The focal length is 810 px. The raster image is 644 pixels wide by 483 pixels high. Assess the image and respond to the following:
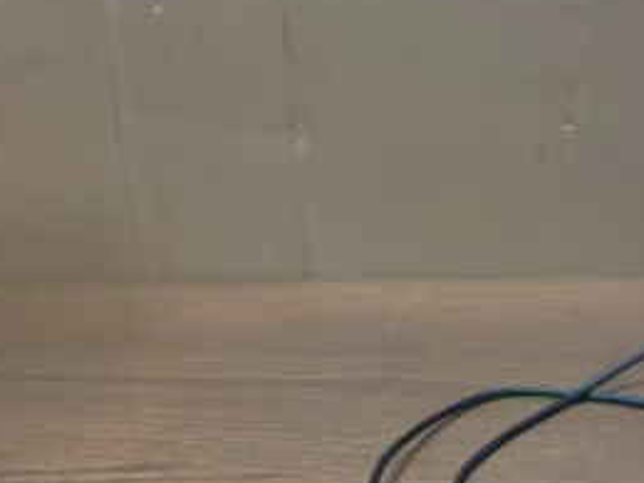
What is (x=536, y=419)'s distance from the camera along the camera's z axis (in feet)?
1.456

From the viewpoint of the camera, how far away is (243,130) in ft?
2.079

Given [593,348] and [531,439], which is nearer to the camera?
[531,439]

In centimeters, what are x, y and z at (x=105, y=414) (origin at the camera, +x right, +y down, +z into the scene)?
(-13.7, 10.9, 49.2)

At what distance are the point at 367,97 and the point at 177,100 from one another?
0.151 metres

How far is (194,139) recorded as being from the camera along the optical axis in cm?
64.6

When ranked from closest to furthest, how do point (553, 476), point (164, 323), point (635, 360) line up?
point (553, 476) → point (635, 360) → point (164, 323)

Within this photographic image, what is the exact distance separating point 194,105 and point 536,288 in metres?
0.296

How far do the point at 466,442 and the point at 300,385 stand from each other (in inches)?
4.63

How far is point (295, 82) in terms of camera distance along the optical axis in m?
0.614

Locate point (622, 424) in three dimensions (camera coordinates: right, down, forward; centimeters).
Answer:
(15.9, 9.8, 43.5)

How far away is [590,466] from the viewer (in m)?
0.403

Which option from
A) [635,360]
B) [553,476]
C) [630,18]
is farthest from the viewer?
[630,18]

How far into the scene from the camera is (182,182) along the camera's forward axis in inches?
26.01

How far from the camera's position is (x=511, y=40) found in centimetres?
57.3

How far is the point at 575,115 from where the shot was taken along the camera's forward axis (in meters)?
0.581

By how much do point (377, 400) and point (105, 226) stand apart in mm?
323

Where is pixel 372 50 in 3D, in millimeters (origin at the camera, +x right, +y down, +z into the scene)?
(35, -136, 595)

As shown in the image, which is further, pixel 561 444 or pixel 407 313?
pixel 407 313

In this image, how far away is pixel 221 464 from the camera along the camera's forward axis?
43.0 centimetres

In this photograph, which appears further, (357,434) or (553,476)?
(357,434)

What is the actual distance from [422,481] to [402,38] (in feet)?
1.056

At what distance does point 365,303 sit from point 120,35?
281mm
